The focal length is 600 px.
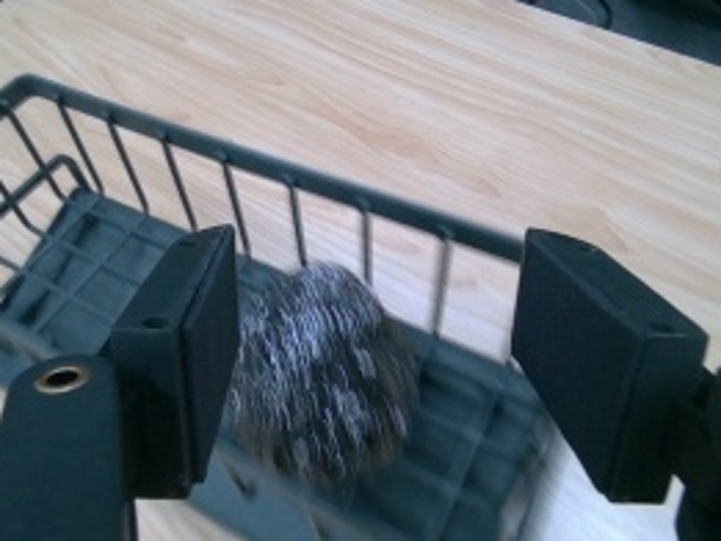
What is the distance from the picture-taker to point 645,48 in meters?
0.40

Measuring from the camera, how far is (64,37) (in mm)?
435

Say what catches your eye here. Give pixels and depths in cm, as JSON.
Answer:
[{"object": "round grey scouring ball", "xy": [319, 371], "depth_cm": 15.9}, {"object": "basket", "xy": [158, 131], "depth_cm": 21.1}]

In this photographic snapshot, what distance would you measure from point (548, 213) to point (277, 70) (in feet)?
0.67

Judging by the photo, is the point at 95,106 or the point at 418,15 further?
the point at 418,15

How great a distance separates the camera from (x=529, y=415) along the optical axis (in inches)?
7.94

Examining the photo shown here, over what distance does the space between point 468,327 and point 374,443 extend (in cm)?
12.3

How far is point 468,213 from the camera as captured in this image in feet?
1.03

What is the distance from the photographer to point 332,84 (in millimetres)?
385

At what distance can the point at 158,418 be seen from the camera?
0.07 metres

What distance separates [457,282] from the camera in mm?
286

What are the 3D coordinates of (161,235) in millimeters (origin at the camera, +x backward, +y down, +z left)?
(-261, -15, 88)

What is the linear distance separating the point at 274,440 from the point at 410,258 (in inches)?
6.10

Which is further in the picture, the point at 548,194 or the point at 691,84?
the point at 691,84

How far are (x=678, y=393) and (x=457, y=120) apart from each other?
30.2 cm

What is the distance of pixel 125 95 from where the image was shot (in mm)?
387

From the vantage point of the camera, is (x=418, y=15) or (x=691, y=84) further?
(x=418, y=15)

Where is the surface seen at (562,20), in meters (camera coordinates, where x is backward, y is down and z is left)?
(-0.419, -0.174, -0.140)
